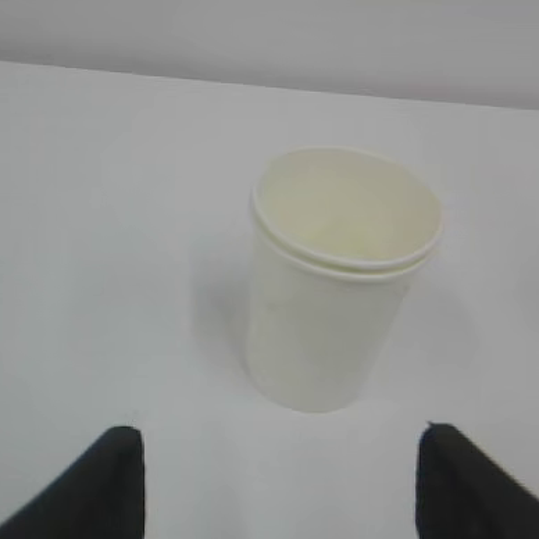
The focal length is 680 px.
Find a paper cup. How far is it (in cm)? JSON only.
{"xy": [334, 297], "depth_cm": 22.2}
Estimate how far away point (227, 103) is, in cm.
46.4
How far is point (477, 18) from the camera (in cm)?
48.7
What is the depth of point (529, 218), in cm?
40.5
